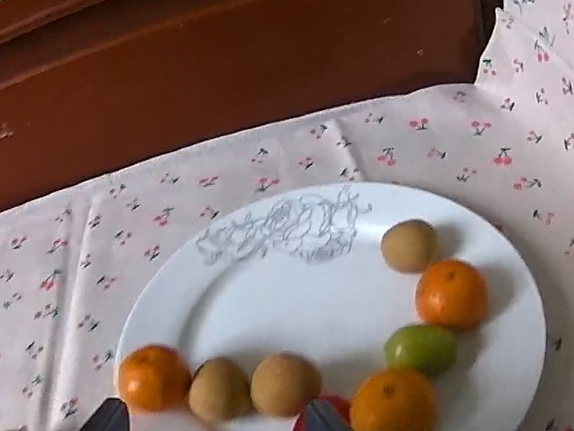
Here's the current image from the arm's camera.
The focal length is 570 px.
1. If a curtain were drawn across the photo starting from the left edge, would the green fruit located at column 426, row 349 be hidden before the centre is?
no
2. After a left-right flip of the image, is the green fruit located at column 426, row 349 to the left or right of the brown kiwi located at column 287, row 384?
left
